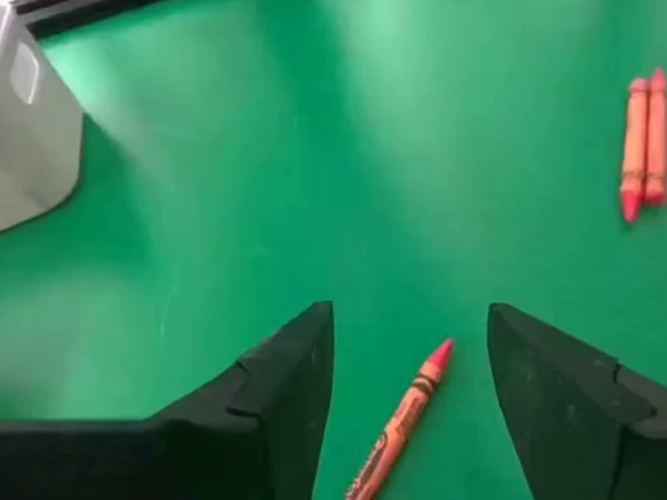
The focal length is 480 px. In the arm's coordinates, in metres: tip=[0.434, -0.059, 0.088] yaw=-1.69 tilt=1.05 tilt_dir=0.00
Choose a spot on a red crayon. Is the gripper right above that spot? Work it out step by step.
Red crayon: at (400, 421)
Where the gripper would land: (447, 439)
Offset right in the picture: about -0.017 m
Offset up in the picture: about 0.006 m
Picture right, in the arm's axes = (cos(yaw), sin(yaw)) = (cos(-1.69), sin(-1.69)) = (-0.119, -0.993)
Picture up, in the arm's axes = (-sin(yaw), cos(yaw)) = (0.993, -0.119)
Move = offset right * picture right + offset up * picture up = -0.017 * (-0.119, -0.993) + 0.006 * (0.993, -0.119) = (0.008, 0.016) m
Goal = tip + move = (0.434, -0.059) + (0.008, 0.016) = (0.442, -0.043) m
Length of the move = sqrt(0.008^2 + 0.016^2) = 0.018 m
Lined up (within 0.02 m)? 0.018 < 0.02, so yes
